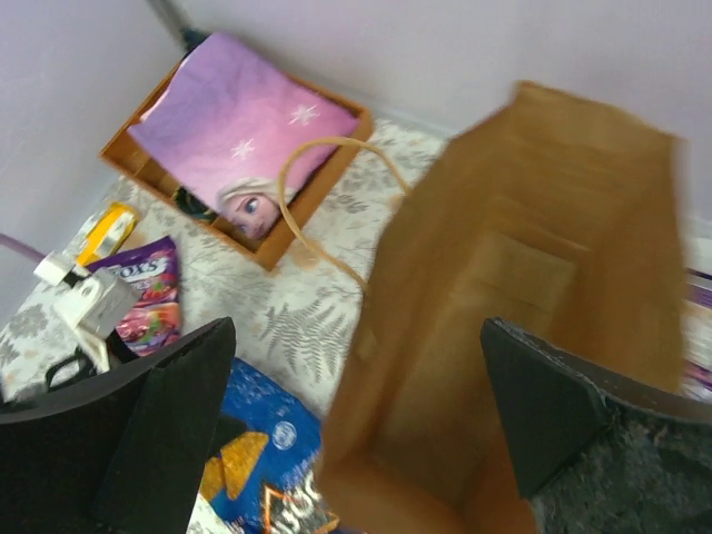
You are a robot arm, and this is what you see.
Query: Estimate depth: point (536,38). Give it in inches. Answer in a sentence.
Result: The image puts point (536,38) at a depth of 16.1 inches.
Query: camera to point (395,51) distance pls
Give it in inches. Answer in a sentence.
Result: The camera is separated from point (395,51) by 20.6 inches.
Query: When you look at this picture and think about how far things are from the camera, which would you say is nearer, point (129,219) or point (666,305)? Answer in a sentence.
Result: In the comparison between point (129,219) and point (666,305), the closer to the camera is point (666,305).
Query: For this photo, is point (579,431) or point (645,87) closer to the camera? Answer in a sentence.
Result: In the comparison between point (579,431) and point (645,87), the closer to the camera is point (579,431).
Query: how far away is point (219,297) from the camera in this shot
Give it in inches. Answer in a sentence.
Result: Along the camera's viewing axis, point (219,297) is 23.6 inches out.
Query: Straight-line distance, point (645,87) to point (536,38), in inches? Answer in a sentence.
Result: From point (645,87) to point (536,38) it is 4.3 inches.
